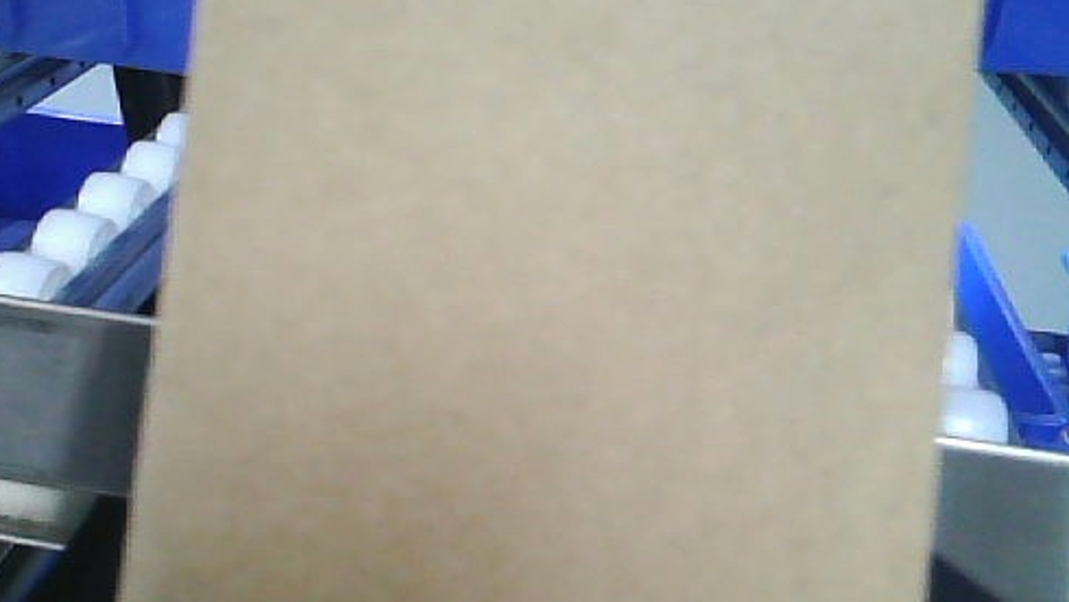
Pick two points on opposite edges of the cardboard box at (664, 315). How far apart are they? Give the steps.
True size ≈ 5.5 cm
Endpoints: (166, 270), (946, 342)
Size in pixels = sqrt((946 - 166)^2 + (342 - 270)^2) = 783 px
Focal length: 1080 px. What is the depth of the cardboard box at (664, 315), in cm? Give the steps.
Depth = focal length * true size / size in pixels = 1080 * 5.5 / 783 = 7.6 cm
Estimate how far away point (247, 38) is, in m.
0.076
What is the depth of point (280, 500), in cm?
7.6
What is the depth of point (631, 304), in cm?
7.5
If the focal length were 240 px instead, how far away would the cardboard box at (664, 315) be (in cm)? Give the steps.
Depth = focal length * true size / size in pixels = 240 * 5.5 / 783 = 1.7 cm
